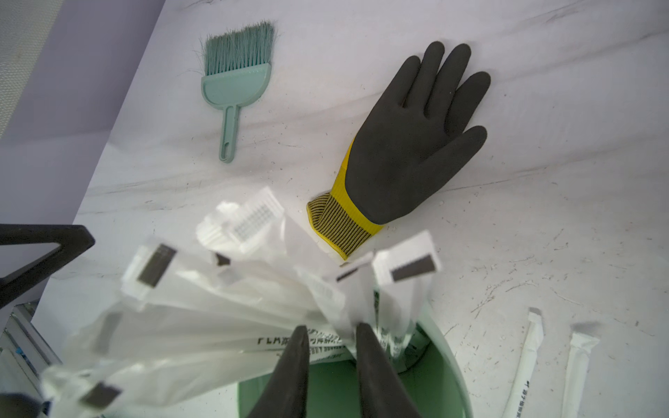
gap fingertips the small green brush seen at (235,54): 39.3 centimeters
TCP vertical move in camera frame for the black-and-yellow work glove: up
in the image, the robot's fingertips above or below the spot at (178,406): above
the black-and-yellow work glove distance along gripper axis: 18.1 centimeters
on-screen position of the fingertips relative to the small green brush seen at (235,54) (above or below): below
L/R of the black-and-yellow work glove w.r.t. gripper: right
